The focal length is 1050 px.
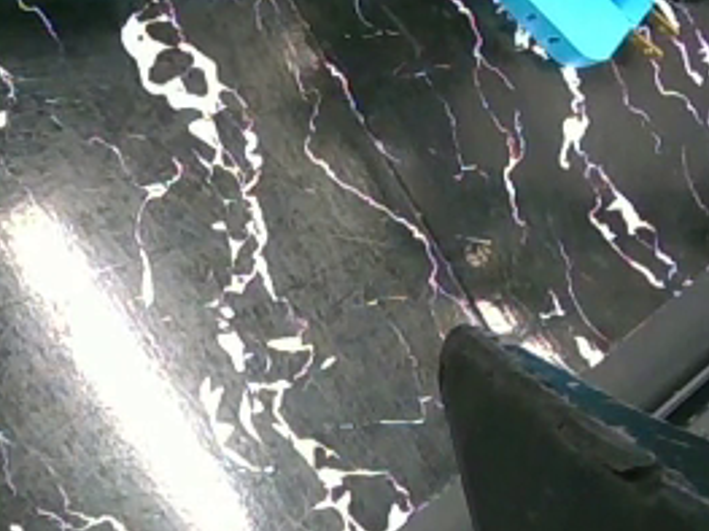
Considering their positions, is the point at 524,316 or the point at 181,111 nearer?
the point at 181,111

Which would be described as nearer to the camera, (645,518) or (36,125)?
(645,518)

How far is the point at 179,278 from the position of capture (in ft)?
1.163

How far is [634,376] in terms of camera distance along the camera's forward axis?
438 millimetres

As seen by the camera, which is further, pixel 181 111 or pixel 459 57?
pixel 459 57

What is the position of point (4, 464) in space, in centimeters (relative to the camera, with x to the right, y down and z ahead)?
(-11.2, 6.4, 32.7)

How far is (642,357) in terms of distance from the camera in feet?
1.443

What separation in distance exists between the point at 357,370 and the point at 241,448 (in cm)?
5.1

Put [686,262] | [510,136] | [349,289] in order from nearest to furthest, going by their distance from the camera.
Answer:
[349,289]
[510,136]
[686,262]

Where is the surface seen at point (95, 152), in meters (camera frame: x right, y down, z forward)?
(-0.086, -0.038, 0.343)

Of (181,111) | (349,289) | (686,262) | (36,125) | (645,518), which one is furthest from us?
(686,262)

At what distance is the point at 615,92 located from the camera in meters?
0.435

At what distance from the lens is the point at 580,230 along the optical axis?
0.425 meters

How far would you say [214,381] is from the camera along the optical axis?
0.359 m

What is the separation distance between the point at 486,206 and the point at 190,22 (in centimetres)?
13.1

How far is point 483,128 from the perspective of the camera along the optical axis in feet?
1.339

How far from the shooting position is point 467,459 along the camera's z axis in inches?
5.77

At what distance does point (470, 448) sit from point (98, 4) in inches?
9.85

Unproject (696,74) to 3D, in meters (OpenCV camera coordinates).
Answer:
(0.136, -0.078, 0.452)

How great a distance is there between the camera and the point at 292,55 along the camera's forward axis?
375mm

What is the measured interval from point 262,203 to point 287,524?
0.111 m

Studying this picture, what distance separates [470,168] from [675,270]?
3.89 inches

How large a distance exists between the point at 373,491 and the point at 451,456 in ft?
0.109
